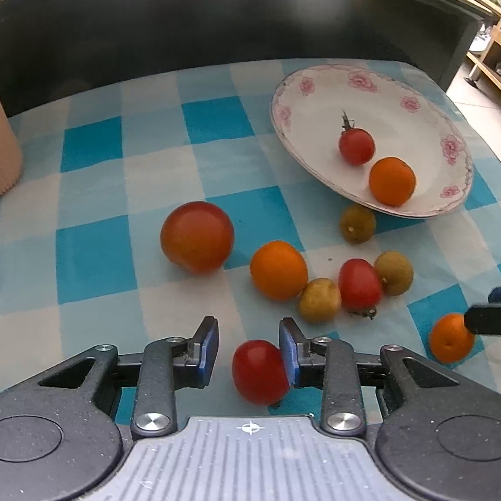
Suppose the image is mirrored top-to-bottom; is the big tomato @ (197,236) then positioned lower in it than the small red tomato @ (260,372)? Answer: yes
Would the checked cloth @ (99,236) sit on the left once the photo is rotated through 180 degrees? Answer: no
Would lifting the checked cloth @ (99,236) straight up in the picture leave it on the left side of the image? Answer: yes
